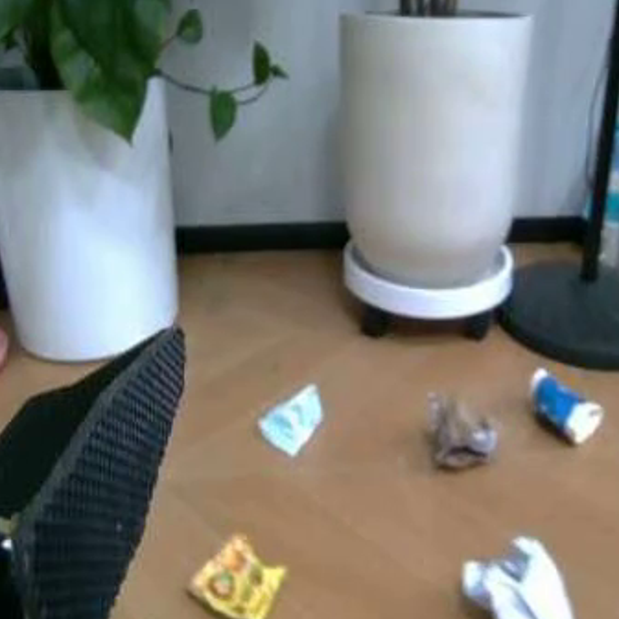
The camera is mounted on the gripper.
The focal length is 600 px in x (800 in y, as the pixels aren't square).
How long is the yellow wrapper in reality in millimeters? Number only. 101
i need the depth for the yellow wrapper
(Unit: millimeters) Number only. 770
